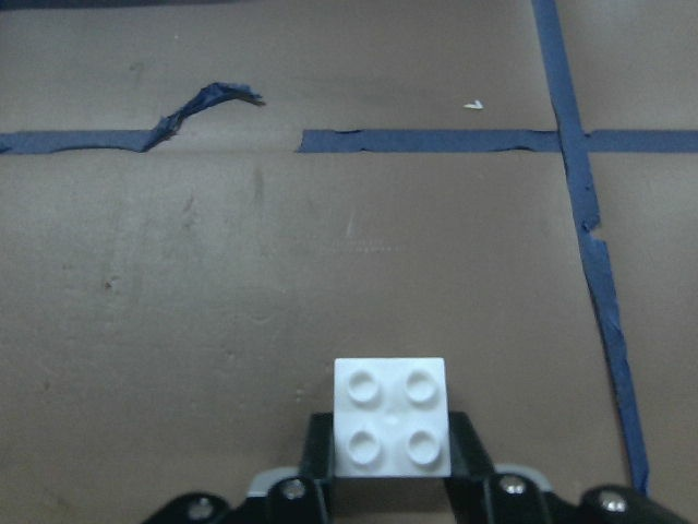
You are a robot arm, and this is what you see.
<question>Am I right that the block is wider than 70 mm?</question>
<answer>no</answer>
